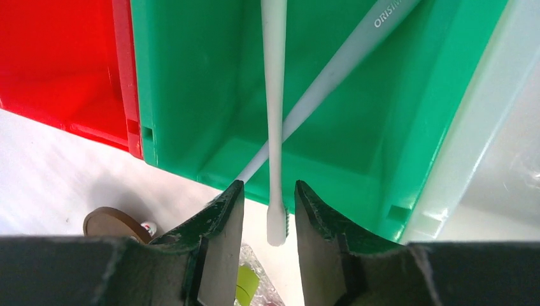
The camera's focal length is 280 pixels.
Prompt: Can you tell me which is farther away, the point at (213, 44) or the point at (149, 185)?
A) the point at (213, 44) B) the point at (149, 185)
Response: B

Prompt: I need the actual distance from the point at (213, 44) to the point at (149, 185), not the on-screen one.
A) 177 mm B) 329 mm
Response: A

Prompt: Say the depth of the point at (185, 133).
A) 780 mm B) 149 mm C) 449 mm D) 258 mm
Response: B

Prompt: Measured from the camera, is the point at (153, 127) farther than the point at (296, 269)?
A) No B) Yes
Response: A

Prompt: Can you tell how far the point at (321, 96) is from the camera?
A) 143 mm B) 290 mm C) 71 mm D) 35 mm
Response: A

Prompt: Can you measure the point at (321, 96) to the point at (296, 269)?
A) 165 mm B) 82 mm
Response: A

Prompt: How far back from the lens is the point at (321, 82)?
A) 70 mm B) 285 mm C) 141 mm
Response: C

